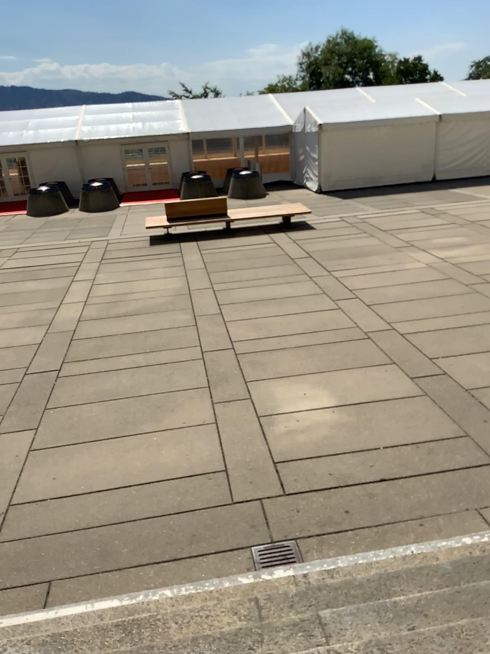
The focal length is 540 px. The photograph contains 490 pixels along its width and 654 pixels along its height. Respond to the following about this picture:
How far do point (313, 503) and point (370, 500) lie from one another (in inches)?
16.0

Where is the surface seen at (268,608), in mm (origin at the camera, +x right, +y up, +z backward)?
(122, -1464, -2738)

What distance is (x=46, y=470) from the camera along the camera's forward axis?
4.51m

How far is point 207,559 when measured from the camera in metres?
3.52

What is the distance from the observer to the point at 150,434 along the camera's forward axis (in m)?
4.94

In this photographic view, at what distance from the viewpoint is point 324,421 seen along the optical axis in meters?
4.90

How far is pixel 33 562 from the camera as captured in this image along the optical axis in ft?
11.6

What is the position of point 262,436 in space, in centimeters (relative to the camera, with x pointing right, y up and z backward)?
(17, -103, -476)

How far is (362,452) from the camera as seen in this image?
444 cm

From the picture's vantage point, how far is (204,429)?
497 cm

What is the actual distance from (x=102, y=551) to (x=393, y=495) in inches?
81.9

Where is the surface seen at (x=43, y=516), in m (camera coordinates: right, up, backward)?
(-1.47, -1.44, -3.95)

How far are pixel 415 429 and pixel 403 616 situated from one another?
2.33 meters

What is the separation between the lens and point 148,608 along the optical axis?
2910mm

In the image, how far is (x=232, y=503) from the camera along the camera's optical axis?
3.96 metres

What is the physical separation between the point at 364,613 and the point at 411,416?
249cm
